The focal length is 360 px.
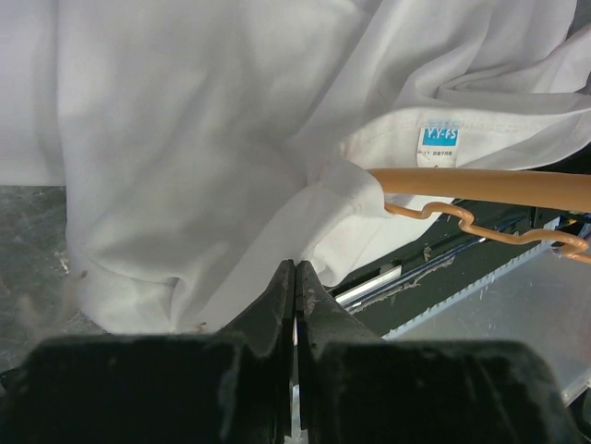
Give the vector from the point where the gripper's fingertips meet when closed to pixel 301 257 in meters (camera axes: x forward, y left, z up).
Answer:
(0.001, -0.003, 0.004)

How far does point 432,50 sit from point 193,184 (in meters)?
0.18

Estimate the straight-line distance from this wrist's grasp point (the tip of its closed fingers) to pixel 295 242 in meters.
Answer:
0.01

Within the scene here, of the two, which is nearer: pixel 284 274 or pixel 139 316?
pixel 284 274

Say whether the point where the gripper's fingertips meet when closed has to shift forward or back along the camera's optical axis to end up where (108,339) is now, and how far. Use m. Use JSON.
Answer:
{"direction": "back", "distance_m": 0.115}

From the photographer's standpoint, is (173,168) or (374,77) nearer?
(173,168)

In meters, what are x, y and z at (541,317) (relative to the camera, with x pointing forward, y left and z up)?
(0.504, -0.340, -0.136)

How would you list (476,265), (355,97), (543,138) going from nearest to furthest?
(355,97) → (543,138) → (476,265)

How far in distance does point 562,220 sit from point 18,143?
0.54m

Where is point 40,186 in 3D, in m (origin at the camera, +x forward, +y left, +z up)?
(0.167, 0.123, 0.016)

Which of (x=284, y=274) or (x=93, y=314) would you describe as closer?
(x=284, y=274)

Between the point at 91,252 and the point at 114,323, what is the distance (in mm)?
42

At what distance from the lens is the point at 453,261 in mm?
349

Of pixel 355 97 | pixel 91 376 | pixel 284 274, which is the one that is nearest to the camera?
pixel 91 376

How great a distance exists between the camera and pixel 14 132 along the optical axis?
15.5cm

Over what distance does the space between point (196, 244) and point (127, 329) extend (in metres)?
0.06

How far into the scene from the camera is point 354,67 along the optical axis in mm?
198

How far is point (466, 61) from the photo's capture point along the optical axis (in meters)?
0.24

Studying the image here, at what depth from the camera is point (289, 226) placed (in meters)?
0.16

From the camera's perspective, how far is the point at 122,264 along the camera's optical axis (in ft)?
0.58

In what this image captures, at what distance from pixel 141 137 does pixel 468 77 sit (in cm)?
21.9

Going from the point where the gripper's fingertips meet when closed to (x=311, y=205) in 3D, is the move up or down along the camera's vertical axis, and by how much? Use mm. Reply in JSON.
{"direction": "up", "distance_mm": 26}

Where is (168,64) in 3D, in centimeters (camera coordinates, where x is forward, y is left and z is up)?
(17.0, 6.3, 7.4)

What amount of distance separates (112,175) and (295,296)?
0.11 meters

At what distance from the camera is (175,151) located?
17.7 centimetres

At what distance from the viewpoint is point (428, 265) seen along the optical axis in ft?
1.09

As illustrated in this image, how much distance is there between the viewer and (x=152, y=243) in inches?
7.18
